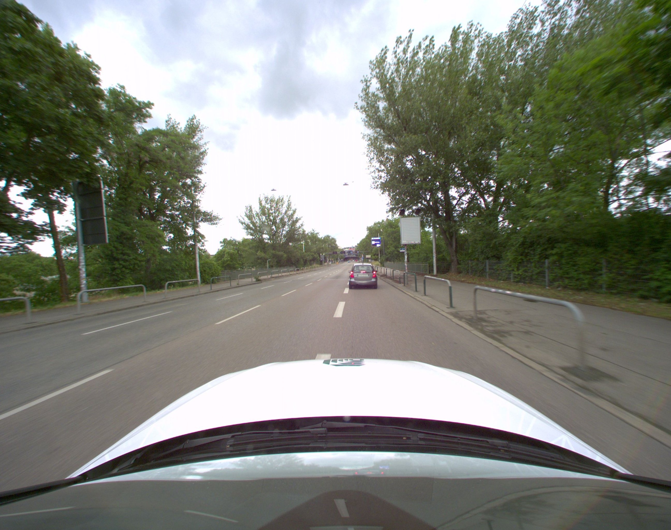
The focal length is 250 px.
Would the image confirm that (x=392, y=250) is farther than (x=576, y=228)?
Yes

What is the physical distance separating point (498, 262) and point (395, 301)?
11086mm

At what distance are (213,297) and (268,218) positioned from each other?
46371 millimetres

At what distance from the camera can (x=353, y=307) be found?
8.66 metres

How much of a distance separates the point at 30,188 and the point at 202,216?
1668cm

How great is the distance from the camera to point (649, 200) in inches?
275

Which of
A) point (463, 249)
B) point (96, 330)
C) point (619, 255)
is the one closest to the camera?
point (96, 330)

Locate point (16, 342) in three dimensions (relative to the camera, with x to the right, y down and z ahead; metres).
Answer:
(-7.69, 1.85, 5.98)

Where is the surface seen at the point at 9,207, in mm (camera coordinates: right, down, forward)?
(-11687, -1940, 8862)

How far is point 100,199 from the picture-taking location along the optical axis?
12441 millimetres

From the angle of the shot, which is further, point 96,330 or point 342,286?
point 342,286

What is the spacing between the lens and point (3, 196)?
861 centimetres

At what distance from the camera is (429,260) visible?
24263 millimetres

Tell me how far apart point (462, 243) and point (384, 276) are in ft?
26.1

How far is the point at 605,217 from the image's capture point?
847 cm

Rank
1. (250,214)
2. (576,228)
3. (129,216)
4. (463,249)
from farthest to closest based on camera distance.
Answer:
(250,214) > (463,249) > (129,216) > (576,228)

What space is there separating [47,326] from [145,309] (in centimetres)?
293

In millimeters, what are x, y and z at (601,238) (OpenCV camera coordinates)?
(9043, -864, 8691)

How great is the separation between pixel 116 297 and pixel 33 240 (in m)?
4.86

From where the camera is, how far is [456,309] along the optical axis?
7.47m

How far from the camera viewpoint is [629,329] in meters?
4.72

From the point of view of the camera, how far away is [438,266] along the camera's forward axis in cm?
2355

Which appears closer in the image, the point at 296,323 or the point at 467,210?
the point at 296,323
